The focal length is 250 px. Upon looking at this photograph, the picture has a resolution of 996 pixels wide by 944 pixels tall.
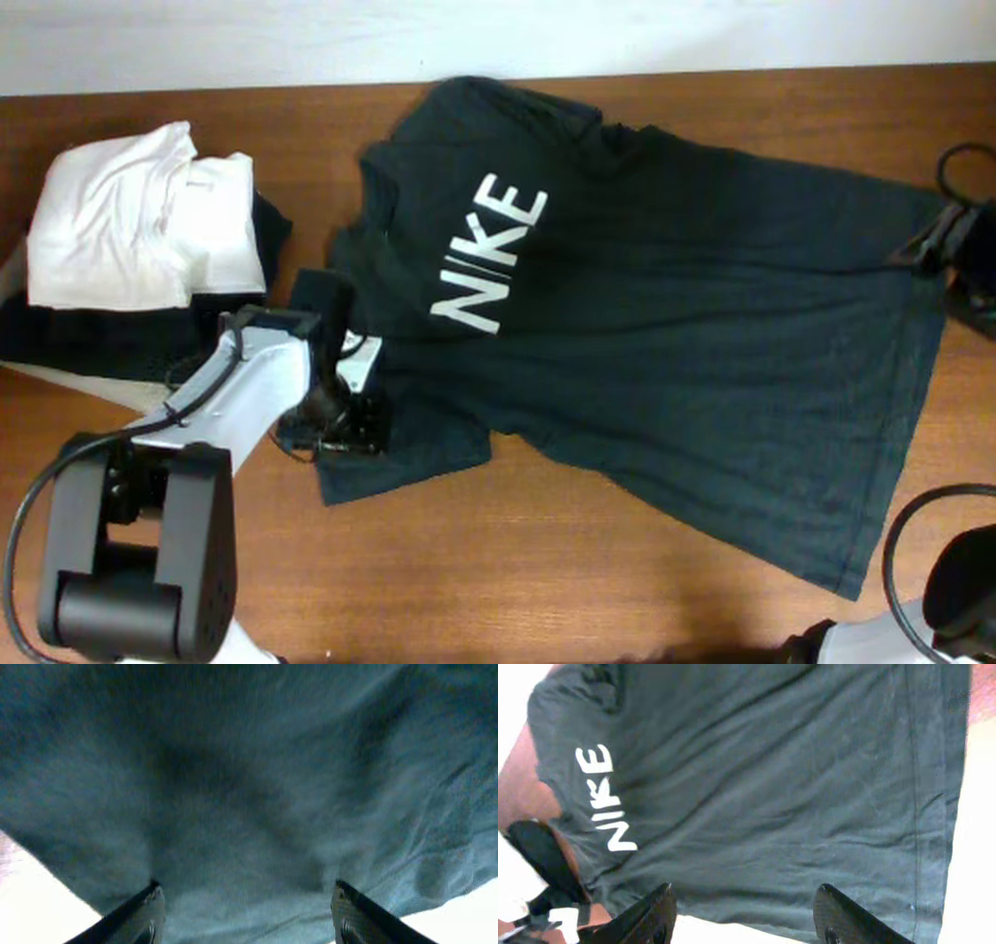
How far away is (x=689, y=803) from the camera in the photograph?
15.52 inches

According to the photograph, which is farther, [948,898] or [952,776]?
[948,898]

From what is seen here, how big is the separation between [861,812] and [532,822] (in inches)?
28.78

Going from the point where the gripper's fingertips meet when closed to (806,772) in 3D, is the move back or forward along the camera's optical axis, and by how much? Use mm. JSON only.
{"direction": "forward", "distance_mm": 207}

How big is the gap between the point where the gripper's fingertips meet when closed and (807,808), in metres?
0.232

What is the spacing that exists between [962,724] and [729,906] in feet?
1.232

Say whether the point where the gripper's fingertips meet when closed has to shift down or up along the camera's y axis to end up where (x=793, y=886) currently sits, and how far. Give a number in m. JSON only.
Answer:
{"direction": "down", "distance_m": 0.081}

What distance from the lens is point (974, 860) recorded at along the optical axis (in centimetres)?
24.9

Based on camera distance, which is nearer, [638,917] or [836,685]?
[638,917]

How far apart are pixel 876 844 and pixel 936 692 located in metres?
0.161

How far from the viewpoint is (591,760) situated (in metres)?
0.476

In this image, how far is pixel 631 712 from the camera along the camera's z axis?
1.315 ft

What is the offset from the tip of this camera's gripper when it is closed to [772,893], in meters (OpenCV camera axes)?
(0.040, 0.098, 0.273)

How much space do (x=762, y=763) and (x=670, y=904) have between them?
0.253 m

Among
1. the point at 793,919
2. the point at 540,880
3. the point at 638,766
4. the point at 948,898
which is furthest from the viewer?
the point at 540,880

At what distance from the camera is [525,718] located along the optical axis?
0.539m

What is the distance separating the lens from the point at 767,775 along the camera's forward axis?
12.80 inches

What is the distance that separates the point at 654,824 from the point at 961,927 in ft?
1.439

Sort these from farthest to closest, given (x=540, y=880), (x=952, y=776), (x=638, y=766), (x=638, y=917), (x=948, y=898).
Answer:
1. (x=540, y=880)
2. (x=638, y=766)
3. (x=948, y=898)
4. (x=952, y=776)
5. (x=638, y=917)

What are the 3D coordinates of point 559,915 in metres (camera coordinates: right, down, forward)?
(-0.350, 0.212, 0.473)

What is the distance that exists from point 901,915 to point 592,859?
1.939 ft

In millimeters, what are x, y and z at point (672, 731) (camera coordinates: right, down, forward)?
(-107, -107, 374)

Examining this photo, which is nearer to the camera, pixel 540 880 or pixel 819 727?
pixel 819 727

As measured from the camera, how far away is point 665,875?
464 millimetres

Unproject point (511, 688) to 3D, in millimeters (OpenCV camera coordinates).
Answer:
(-436, -214, 469)

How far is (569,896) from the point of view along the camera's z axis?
0.597 m

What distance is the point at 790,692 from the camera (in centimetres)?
28.7
